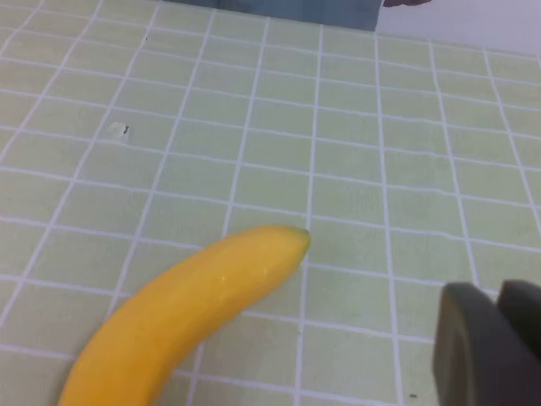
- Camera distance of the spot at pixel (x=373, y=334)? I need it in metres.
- It's about 0.333 metres away.
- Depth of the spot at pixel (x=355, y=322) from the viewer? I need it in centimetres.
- It's roughly 33.6 centimetres from the lens.
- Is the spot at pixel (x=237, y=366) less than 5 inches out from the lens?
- No.
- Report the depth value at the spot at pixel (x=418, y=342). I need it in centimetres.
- I'd estimate 33.4 centimetres.
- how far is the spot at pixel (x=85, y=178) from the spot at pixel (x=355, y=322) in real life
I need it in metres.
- Straight line: 0.191 metres.
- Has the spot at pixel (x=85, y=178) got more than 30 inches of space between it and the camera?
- No.
